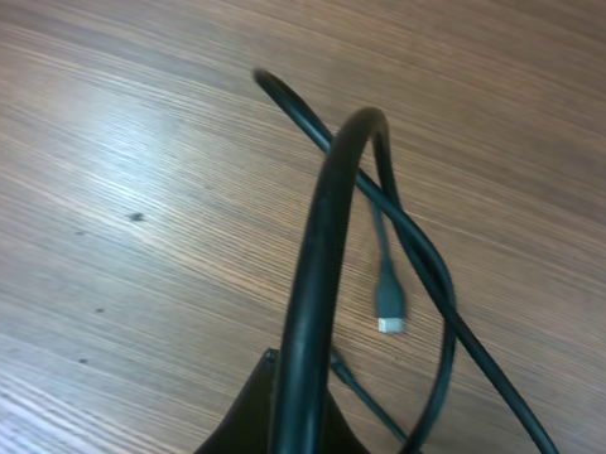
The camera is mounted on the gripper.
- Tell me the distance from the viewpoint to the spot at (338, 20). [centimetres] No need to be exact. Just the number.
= 32
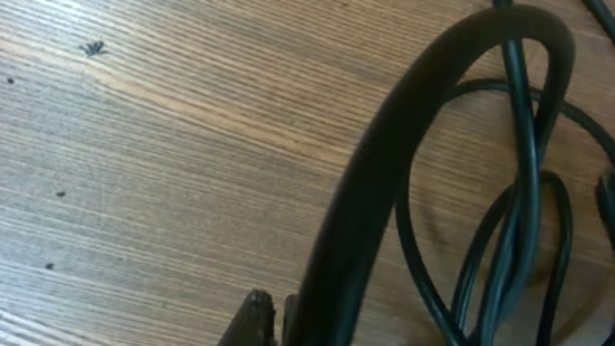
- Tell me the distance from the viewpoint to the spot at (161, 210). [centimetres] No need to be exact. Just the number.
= 25
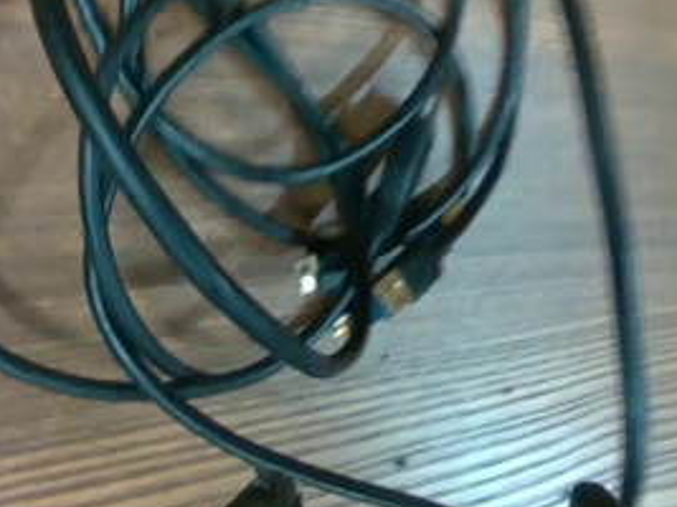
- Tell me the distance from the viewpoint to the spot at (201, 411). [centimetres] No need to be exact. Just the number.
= 28
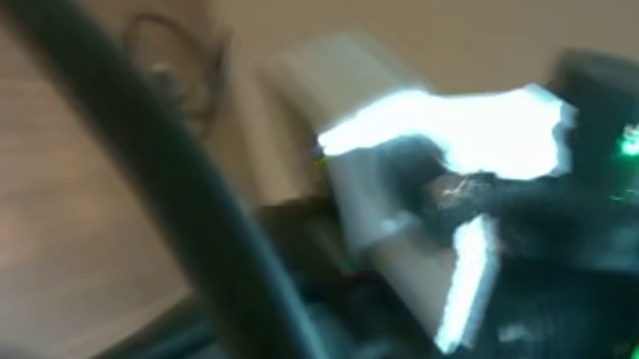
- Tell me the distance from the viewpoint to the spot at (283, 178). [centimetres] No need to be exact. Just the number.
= 96
